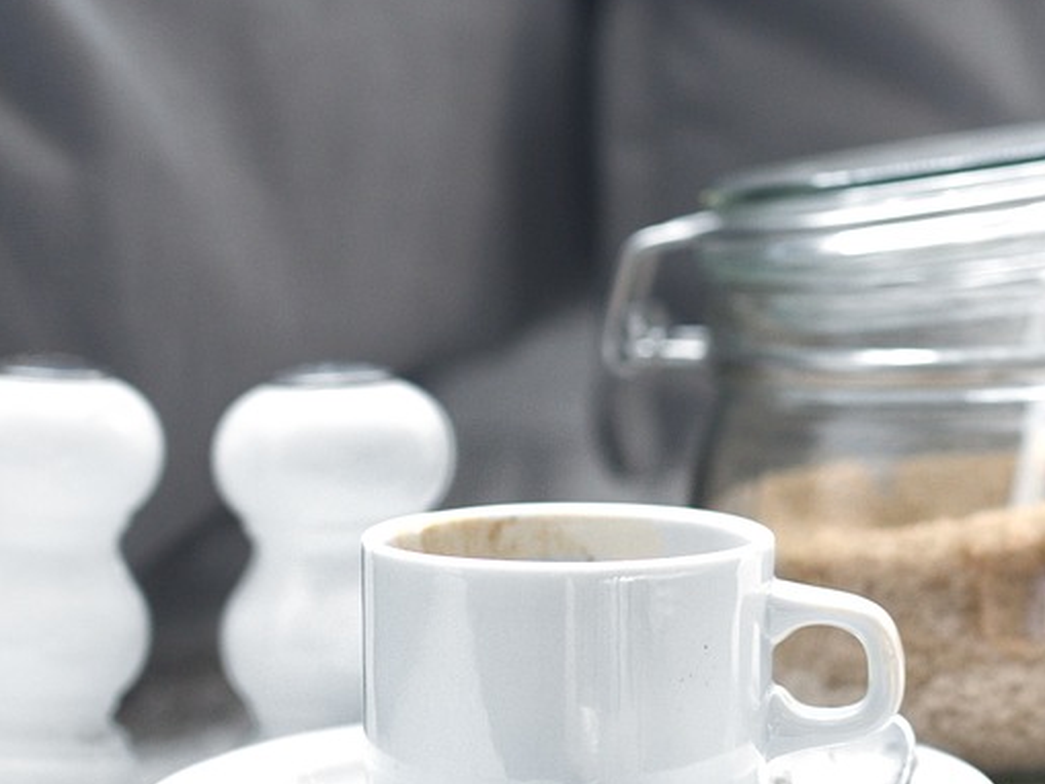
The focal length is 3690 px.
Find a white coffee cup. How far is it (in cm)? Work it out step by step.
Pixel: (584, 680)
Opposite edges: (368, 711), (896, 633)
Apparent size = √((896 − 368)² + (711 − 633)²) = 534 px
Physical size ≈ 8.1 cm
Distance from the camera = focal length × physical size / apparent size = 3690 × 8.1 / 534 = 56.0 cm
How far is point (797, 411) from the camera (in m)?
0.70
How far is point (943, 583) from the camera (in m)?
0.66
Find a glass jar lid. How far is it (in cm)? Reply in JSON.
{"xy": [939, 226], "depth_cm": 69.3}
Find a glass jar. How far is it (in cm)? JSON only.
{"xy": [1011, 419], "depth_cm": 69.1}
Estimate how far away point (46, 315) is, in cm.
68.8
